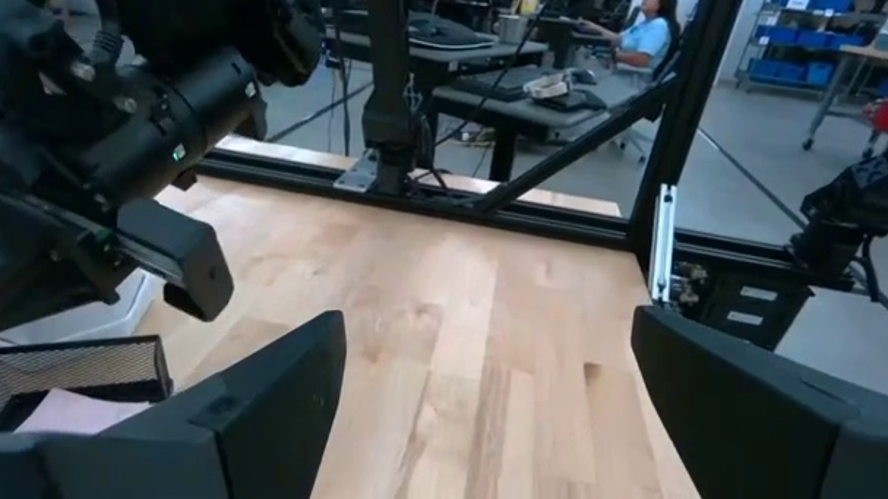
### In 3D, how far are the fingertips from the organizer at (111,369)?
35.2cm

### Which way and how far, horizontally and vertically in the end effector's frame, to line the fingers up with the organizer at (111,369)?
25.3cm left, 15.0cm down

